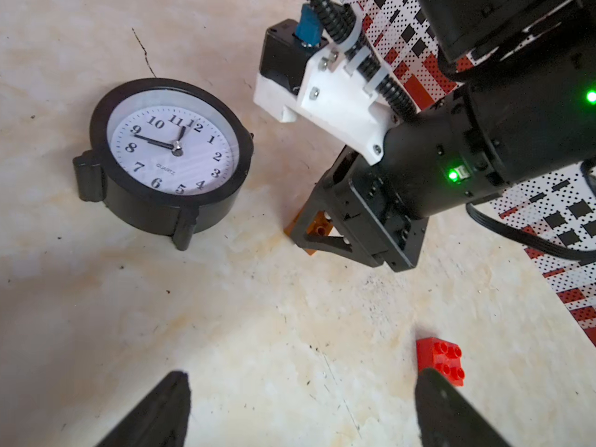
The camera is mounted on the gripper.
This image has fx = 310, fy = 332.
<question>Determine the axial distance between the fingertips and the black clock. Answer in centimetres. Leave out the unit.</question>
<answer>15</answer>
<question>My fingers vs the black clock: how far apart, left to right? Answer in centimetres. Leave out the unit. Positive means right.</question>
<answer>-9</answer>
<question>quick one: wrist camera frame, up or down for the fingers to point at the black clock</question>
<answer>up</answer>
